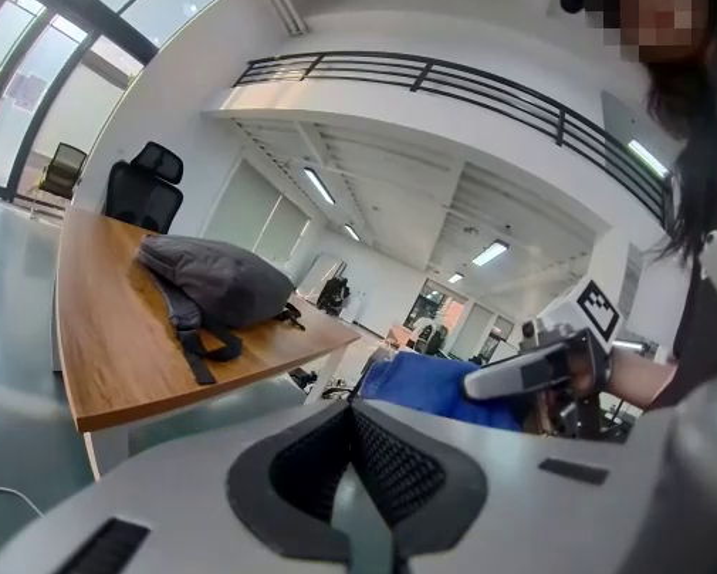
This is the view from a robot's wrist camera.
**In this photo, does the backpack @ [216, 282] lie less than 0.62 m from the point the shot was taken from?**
Yes.

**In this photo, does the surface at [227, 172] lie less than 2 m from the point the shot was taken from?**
No.

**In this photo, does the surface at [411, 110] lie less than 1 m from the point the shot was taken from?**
No.

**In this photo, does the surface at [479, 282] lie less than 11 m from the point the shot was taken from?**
Yes.

